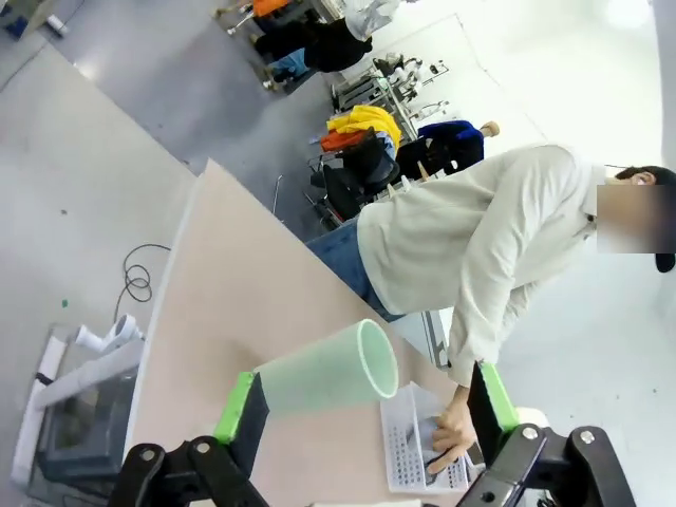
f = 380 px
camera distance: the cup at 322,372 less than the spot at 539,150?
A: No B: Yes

B

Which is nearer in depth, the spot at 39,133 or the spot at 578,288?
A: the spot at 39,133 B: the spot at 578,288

A

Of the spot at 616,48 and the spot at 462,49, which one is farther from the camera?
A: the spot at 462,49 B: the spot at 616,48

A

